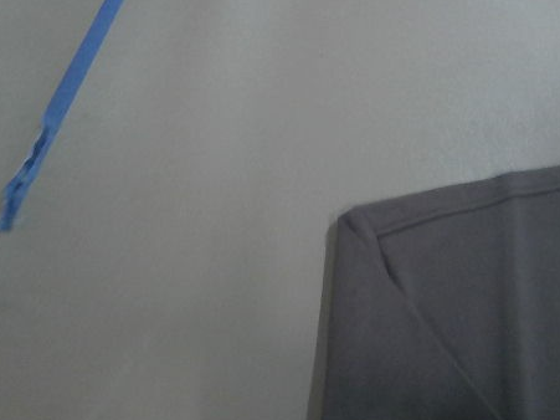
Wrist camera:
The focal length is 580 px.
How big is the depth gap between the spot at pixel 140,47 and the T-shirt @ 508,327?
=> 4.8 cm
Depth to the spot at pixel 171,3, please.
=> 32.8 cm
Estimate depth: the spot at pixel 320,405.
=> 24.2 cm
How far from the camera would you say the spot at pixel 522,97 is?
=> 32.8 cm
Distance of the spot at pixel 499,137 from the lens?
=> 31.4 cm
Camera distance of the spot at pixel 117,77?
=> 30.2 cm
If I'm looking through this camera, how far away is the spot at pixel 371,231?
=> 27.9 cm
Measure how far the T-shirt @ 508,327 and the spot at pixel 171,3 are from each other.
=> 24.8 cm
